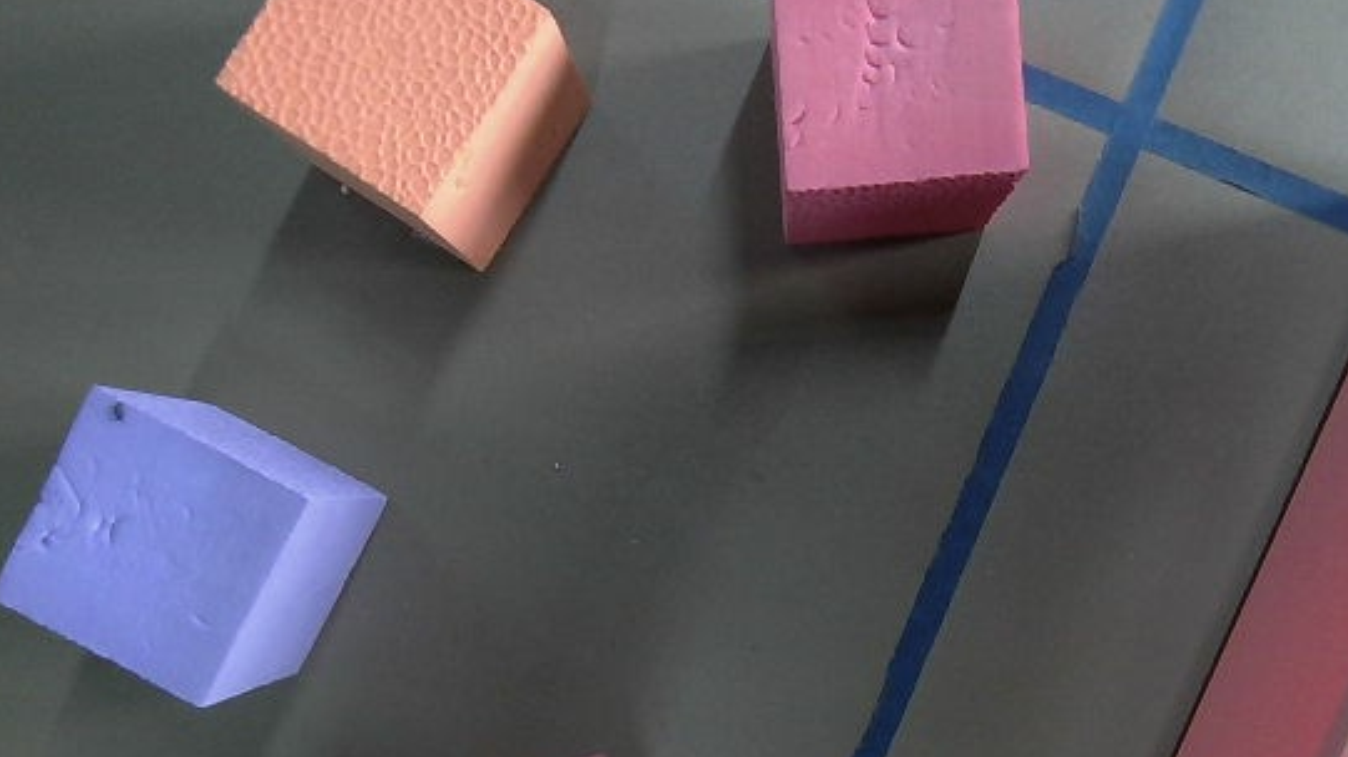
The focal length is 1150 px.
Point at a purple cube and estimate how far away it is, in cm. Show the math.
Position in the image: (190, 549)
Opposite edges: (51, 476), (325, 618)
Size in the image = √((325 − 51)² + (618 − 476)²) = 309 px
Real size ≈ 7.9 cm
Distance = focal length × real size ÷ size in the image = 1150 × 7.9 ÷ 309 = 29.4 cm
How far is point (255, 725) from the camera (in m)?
0.34
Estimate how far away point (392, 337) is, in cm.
33.8
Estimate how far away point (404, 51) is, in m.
0.28
